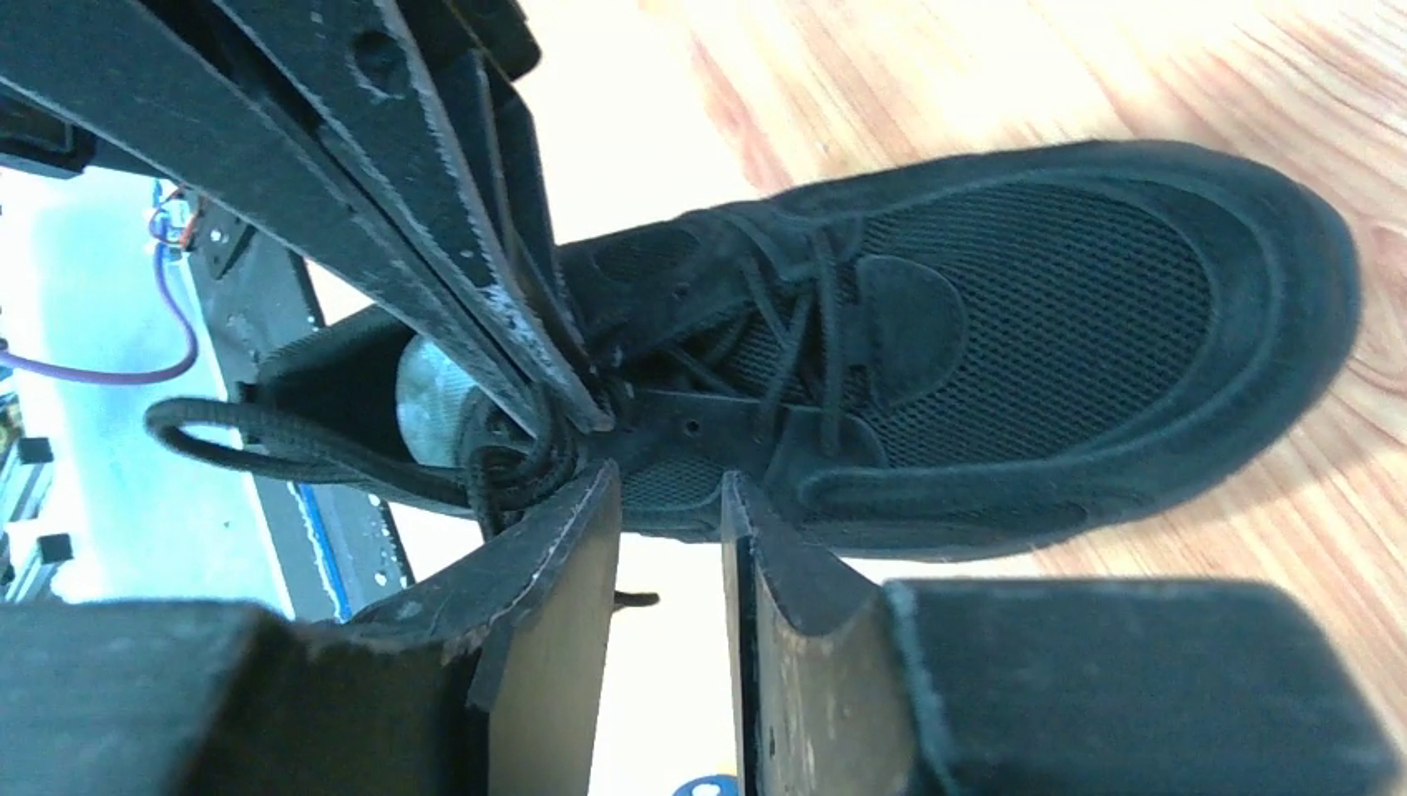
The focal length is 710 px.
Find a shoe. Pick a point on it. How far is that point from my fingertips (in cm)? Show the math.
Where the fingertips would meet: at (668, 480), depth ≈ 14.9 cm
Shoe: at (989, 344), depth ≈ 13.4 cm
Ahead = object depth − fingertip depth = 13.4 − 14.9 = -1.5 cm
Right of the fingertips ≈ 6.1 cm
Down from the fingertips ≈ -2.7 cm
Total distance = √(ahead² + right² + down²) = √((-1.5)² + 6.1² + (-2.7)²) = 6.8 cm
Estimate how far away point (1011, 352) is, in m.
0.133
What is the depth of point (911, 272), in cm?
13.9
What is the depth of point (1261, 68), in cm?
16.3
